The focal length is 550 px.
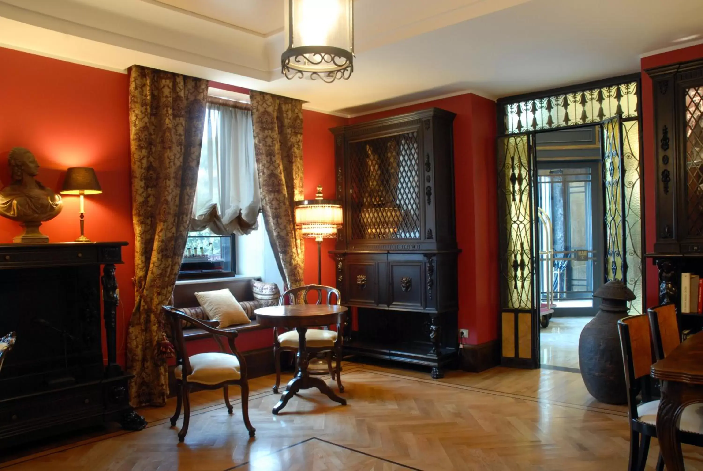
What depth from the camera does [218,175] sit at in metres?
5.26

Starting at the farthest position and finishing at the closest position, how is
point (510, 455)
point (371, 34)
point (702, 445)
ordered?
1. point (371, 34)
2. point (510, 455)
3. point (702, 445)

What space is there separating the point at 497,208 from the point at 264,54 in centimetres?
277

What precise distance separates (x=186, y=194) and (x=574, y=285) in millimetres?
6469

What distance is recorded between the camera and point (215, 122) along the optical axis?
526cm

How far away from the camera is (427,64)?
466cm

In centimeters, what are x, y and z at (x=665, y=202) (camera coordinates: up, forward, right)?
(25, 416, 237)

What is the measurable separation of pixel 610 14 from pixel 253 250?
3.90 metres

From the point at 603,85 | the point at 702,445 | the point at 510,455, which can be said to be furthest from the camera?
the point at 603,85

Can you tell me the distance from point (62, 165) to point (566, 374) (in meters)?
4.72

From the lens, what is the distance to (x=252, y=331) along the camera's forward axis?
208 inches

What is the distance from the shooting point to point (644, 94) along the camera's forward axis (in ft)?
14.6

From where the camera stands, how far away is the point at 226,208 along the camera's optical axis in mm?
5328

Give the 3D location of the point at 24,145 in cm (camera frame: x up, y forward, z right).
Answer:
(65, 397, -235)

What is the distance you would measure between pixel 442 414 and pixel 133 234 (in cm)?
284

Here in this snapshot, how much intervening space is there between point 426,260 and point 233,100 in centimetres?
245

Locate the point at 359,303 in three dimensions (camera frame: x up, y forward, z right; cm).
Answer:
(-71, 583, 8)

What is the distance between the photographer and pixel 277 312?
170 inches

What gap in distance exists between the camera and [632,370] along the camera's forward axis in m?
2.62

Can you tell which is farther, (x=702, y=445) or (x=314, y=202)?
(x=314, y=202)

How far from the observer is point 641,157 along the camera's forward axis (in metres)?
4.49

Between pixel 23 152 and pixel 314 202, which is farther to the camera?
pixel 314 202

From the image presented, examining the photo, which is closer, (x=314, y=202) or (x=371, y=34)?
(x=371, y=34)
